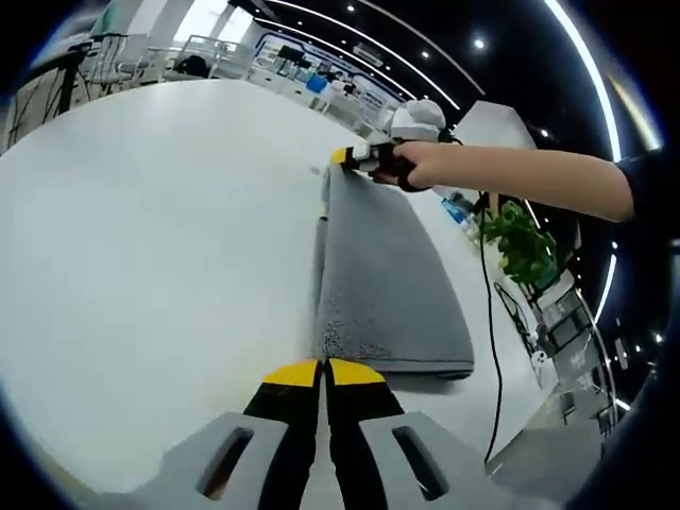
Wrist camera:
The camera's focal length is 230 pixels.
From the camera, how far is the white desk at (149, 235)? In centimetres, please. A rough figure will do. 11
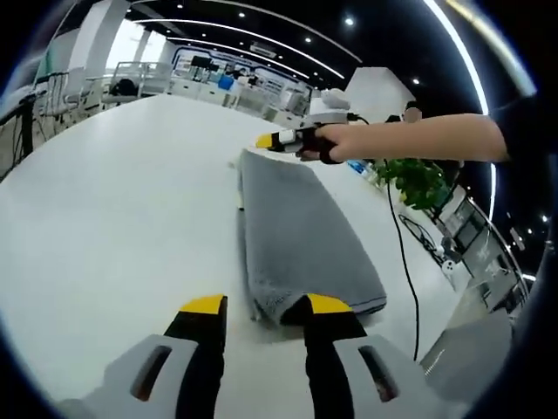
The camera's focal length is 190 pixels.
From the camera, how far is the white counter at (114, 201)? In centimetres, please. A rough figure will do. 16
